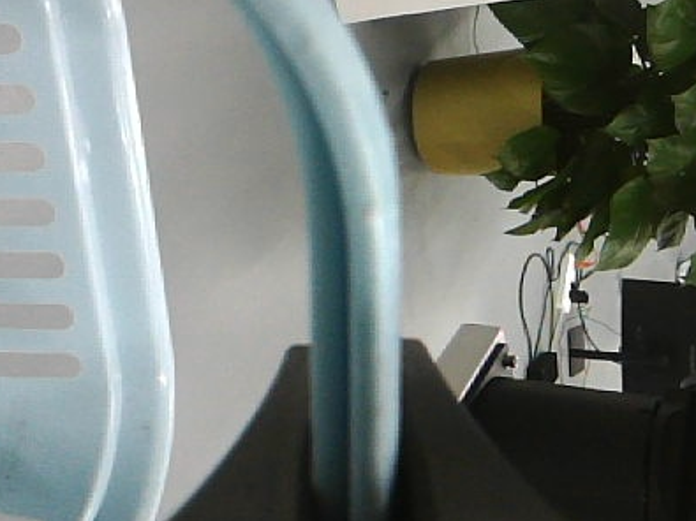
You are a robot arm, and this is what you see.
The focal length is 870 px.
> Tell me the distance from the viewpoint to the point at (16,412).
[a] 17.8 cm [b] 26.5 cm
b
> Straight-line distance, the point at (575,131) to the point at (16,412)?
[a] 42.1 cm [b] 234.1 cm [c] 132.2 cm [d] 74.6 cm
c
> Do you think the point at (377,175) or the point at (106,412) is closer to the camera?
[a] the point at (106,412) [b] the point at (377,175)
b
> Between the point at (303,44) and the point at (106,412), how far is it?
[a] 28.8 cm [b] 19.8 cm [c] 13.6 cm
b
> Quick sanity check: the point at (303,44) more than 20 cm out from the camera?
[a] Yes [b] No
b
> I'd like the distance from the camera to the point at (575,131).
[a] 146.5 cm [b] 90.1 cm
a
